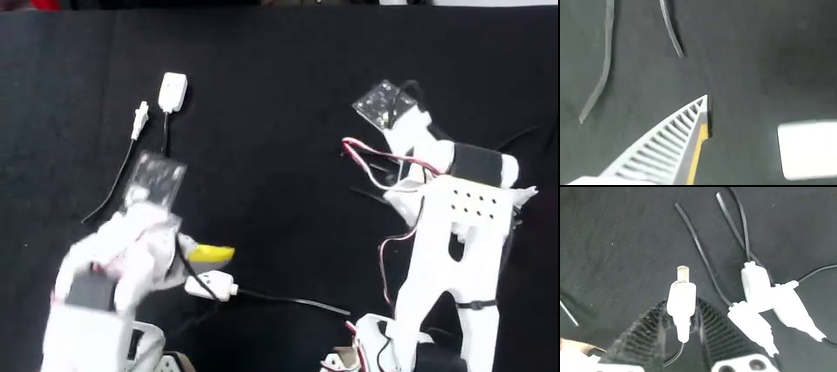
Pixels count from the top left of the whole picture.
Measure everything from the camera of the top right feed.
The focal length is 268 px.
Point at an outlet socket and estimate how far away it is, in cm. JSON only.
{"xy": [819, 148], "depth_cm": 18.8}
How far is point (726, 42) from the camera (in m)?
0.20
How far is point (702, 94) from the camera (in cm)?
20.0
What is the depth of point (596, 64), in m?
0.21
